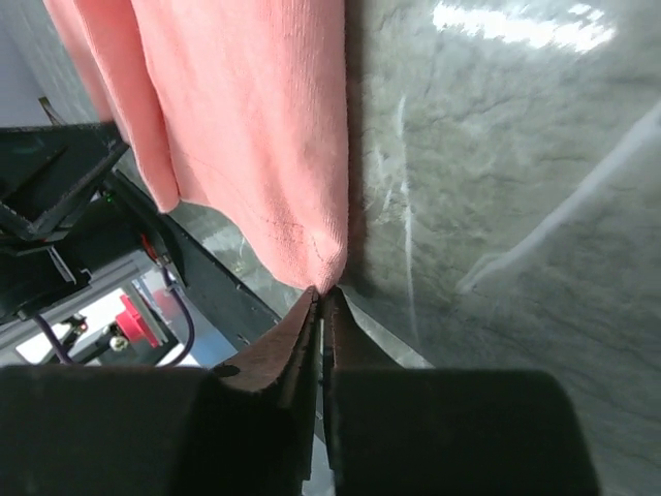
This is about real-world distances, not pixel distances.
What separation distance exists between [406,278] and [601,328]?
0.169ft

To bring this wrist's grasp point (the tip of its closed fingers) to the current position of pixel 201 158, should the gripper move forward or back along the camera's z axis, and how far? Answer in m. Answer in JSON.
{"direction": "forward", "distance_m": 0.025}

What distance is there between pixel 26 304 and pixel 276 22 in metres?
0.355

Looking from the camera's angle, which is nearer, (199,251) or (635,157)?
(635,157)

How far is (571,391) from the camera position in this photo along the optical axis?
3.59 inches

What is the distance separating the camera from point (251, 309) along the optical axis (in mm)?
269

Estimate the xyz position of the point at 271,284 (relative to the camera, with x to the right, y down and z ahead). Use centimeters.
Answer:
(-3.6, 2.1, 21.8)

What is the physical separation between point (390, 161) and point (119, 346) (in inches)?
58.75

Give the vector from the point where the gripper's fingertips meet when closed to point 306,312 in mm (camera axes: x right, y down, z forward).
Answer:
(-4, 0, -35)

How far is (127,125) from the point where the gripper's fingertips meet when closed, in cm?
11.2

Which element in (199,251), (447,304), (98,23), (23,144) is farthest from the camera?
(199,251)

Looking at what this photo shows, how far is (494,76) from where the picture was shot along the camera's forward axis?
2.66 inches

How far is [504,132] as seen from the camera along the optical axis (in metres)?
0.071

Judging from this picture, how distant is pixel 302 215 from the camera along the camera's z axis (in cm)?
12.9

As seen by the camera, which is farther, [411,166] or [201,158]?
[201,158]

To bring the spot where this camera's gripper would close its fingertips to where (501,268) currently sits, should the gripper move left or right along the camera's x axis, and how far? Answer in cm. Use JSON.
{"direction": "right", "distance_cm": 4.1}

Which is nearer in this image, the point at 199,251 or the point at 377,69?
the point at 377,69

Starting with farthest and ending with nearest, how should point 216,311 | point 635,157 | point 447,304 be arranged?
point 216,311 > point 447,304 > point 635,157

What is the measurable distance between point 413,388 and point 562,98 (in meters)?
0.052

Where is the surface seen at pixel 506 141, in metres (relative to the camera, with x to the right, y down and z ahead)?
(0.030, -0.019, 0.072)

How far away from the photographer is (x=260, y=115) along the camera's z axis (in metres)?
0.119

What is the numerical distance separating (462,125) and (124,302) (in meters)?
1.514

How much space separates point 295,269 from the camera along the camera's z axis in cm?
15.0

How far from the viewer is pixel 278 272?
16.0 centimetres

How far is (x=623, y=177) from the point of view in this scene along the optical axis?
0.199 feet

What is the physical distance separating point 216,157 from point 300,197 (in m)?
0.058

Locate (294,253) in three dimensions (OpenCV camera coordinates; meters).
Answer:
(-0.016, 0.003, 0.146)
